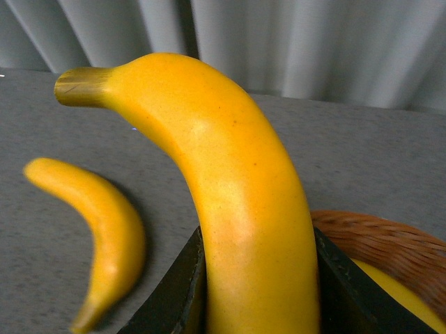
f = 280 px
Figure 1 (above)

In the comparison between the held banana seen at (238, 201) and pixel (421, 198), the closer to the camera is the held banana seen at (238, 201).
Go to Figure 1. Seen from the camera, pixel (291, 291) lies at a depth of 7.0 cm.
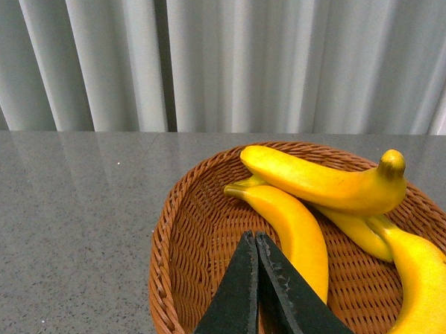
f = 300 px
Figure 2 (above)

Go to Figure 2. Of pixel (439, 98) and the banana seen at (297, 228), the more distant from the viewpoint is pixel (439, 98).
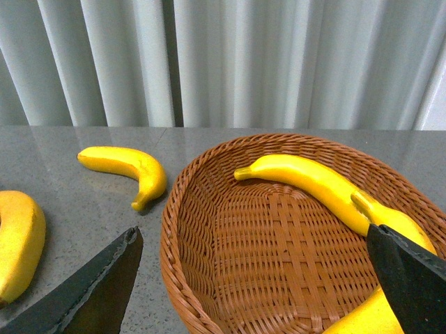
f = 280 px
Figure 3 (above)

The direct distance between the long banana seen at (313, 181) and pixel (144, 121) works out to 45.8 cm.
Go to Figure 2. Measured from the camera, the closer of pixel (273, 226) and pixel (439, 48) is pixel (273, 226).
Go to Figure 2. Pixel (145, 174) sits 45.7 cm from the camera.
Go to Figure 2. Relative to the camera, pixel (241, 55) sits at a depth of 55.0 cm.
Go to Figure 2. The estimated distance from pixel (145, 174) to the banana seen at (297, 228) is 26.4 cm.
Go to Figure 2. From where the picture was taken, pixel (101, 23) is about 53.2 cm away.
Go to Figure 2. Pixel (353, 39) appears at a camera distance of 55.0 cm.
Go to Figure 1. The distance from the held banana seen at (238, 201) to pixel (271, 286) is 2.3 cm.
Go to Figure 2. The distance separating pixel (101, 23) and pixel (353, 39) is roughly 46.0 cm.
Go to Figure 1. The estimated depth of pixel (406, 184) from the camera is 27.8 cm.
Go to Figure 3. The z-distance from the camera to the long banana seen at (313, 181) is 34.5 cm.
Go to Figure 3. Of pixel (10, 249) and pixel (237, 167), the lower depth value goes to pixel (10, 249).
